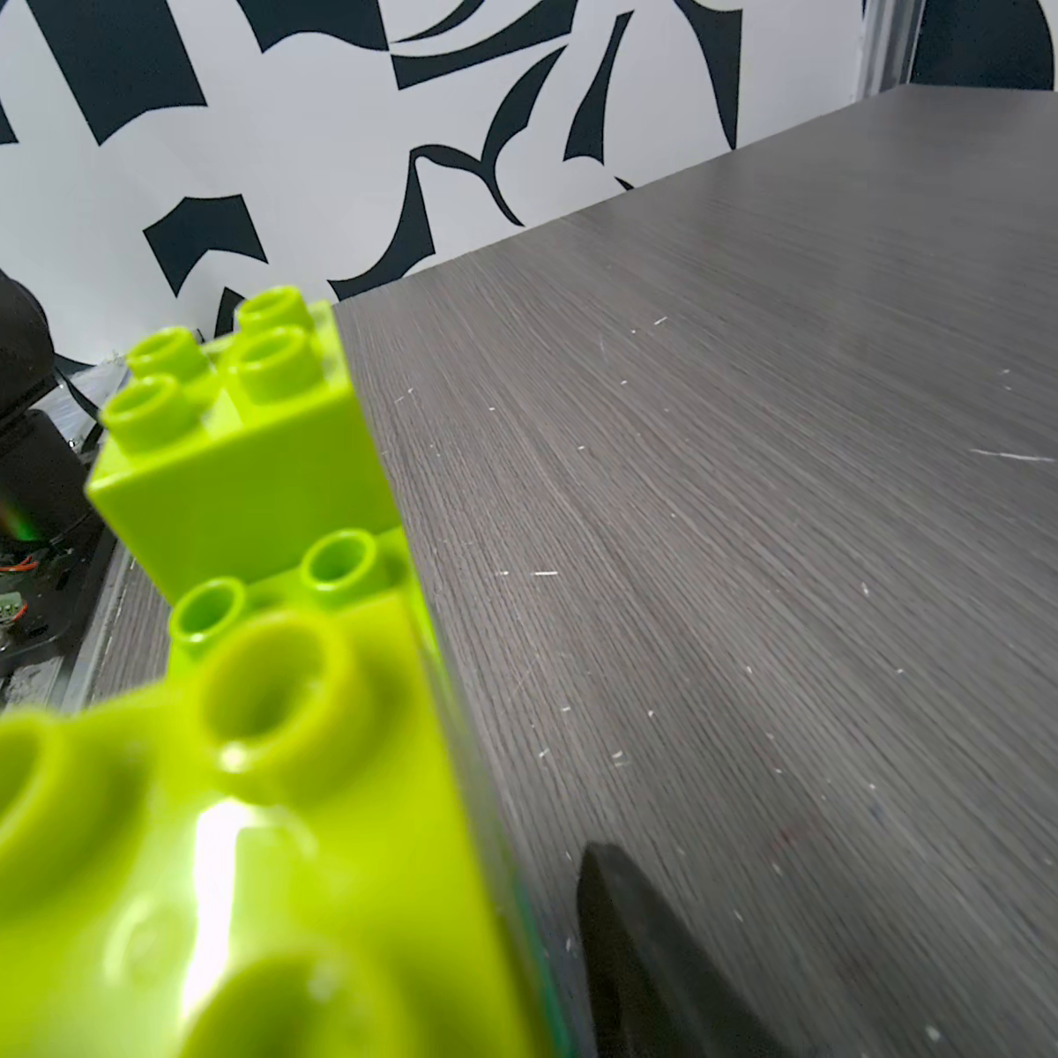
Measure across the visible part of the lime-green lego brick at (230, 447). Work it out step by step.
True size ≈ 3.2 cm
Opposite edges: (92, 501), (356, 400)
Size in pixels = √((356 - 92)² + (501 - 400)²) = 283 px
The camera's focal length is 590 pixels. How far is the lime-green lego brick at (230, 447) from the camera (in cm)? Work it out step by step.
Distance from the camera = focal length × true size / size in pixels = 590 × 3.2 / 283 = 6.7 cm
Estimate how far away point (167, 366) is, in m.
0.075
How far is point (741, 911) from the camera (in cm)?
14.2
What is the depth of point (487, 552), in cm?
25.7
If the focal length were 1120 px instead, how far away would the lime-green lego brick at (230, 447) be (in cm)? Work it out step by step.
Distance from the camera = focal length × true size / size in pixels = 1120 × 3.2 / 283 = 12.7 cm
